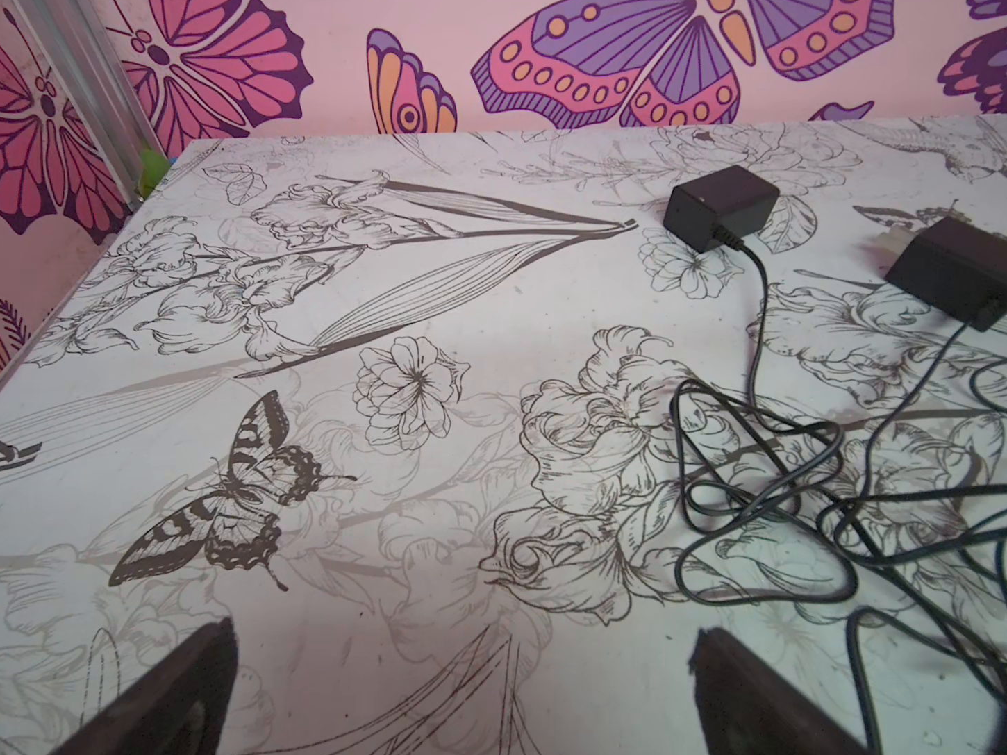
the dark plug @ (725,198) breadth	1.5 inches.
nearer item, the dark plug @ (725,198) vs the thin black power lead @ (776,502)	The thin black power lead.
